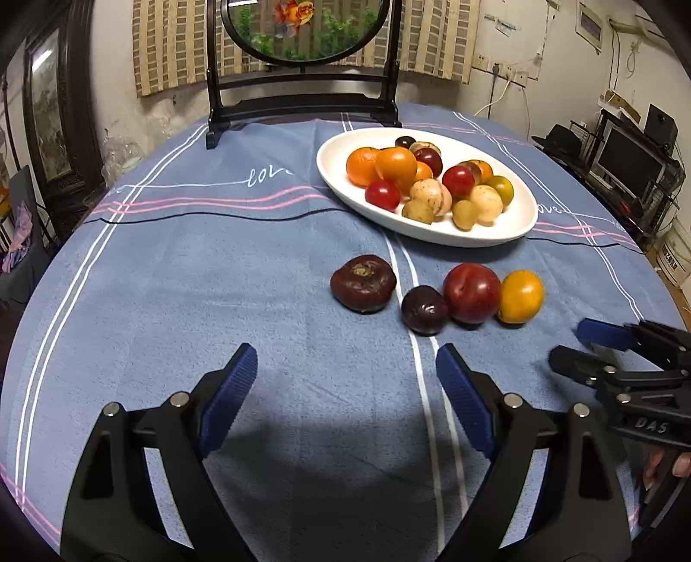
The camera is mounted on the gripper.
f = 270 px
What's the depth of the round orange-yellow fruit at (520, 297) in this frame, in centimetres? 15.2 cm
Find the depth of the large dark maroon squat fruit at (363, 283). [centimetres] 16.5 cm
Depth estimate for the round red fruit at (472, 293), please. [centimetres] 14.9 cm
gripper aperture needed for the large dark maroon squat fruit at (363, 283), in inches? 1.6 in
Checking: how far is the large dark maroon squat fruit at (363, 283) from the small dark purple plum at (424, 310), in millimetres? 41 mm
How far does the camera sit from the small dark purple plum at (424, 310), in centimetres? 15.3 cm
